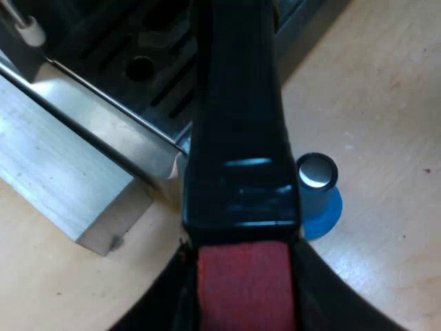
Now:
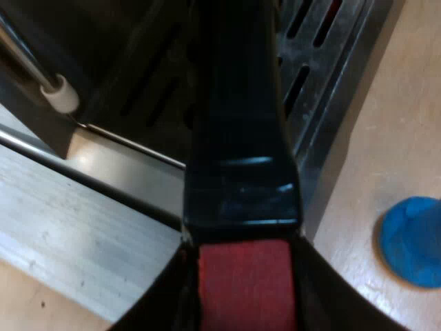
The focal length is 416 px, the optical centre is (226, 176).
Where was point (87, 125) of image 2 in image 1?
[52, 61]
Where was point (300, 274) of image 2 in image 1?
on the gripper
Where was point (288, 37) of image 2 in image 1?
hidden
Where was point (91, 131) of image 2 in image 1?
[56, 66]
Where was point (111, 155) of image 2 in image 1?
[65, 87]
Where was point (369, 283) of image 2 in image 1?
hidden
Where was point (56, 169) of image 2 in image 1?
[23, 90]
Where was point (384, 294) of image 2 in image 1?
hidden
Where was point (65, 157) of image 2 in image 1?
[31, 82]
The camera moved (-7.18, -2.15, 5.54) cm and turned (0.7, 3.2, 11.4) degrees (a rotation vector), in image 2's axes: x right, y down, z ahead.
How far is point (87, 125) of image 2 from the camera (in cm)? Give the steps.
Match in image 1: (52, 61)
Lens distortion: small
Without the rotation = (52, 61) rotated by (-0.7, -3.2, -11.4) degrees = (5, 103)
Shift in x = 5 − 87 = -82 px
Pixels from centre = 5 − 226 = -221 px
Depth = (focal length × move right − pixels from centre × move ahead) ÷ shift = (416 × (-7.18) − (-221) × 5.54) ÷ (-82) = (-2986.88 − (-1224.34)) ÷ (-82) = -1762.54 ÷ (-82) = 21.5 cm
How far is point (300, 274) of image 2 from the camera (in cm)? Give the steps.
Match in image 1: it moves with the camera, so can't triangulate
Estimated depth ≈ 9.3 cm
